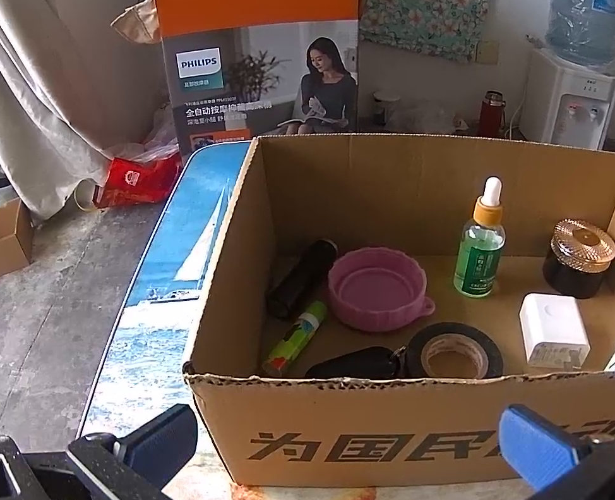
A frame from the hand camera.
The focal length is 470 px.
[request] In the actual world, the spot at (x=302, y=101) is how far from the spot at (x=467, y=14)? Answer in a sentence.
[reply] I'd say 86.1 centimeters.
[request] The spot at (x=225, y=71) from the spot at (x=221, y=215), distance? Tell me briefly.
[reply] Somewhere around 67.3 centimeters.
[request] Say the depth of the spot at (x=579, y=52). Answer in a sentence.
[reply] It's roughly 130.5 centimeters from the lens.
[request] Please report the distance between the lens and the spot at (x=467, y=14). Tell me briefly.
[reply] Approximately 148.1 centimeters.
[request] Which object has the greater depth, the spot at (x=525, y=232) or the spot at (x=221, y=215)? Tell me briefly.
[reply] the spot at (x=221, y=215)
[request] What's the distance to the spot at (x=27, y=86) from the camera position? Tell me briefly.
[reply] Estimated at 108.0 centimeters.
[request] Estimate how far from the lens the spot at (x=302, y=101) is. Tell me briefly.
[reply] Maybe 108.4 centimeters.
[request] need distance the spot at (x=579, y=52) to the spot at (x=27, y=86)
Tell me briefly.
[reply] 170.3 centimeters
